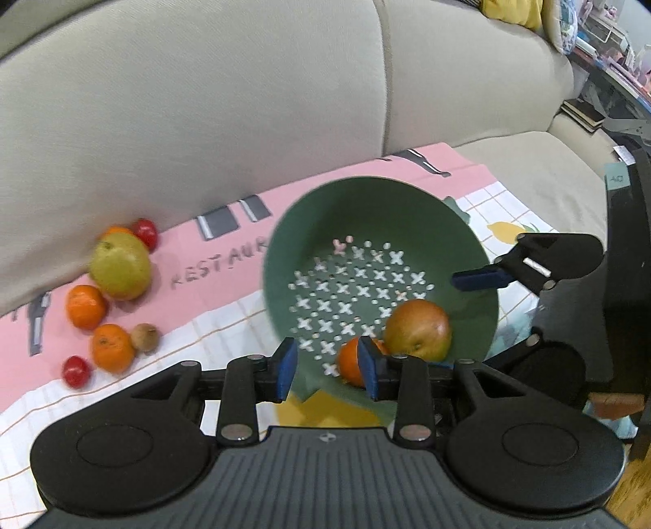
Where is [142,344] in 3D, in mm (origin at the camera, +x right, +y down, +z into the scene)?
(-162, 62, 222)

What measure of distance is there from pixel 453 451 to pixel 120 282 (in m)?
0.276

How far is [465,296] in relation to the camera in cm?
26.2

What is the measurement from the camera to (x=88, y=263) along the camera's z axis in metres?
0.277

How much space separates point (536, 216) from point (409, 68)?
0.942 ft

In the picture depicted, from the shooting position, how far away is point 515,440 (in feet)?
0.166

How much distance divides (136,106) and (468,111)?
53.6cm

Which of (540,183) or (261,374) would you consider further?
(540,183)

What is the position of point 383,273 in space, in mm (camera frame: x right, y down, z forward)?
(55, 1, 305)

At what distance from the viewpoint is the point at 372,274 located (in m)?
0.303

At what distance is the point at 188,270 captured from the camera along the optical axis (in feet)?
0.928

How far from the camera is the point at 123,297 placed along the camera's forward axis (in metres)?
0.236

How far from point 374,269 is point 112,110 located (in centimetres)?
31.8

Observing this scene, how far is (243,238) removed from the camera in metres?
0.311

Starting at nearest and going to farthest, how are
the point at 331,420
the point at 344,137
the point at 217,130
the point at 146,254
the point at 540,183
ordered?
the point at 331,420 < the point at 146,254 < the point at 217,130 < the point at 344,137 < the point at 540,183

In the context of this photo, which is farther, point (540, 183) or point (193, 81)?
point (540, 183)

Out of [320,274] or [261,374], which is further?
[320,274]

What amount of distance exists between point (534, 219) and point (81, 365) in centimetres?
56.9

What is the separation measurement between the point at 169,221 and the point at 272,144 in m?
0.152

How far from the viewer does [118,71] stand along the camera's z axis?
0.192 metres

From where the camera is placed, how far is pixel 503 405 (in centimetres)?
6.4

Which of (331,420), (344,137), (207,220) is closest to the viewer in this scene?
(331,420)

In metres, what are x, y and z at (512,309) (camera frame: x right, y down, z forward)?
(0.198, 0.041, 0.285)
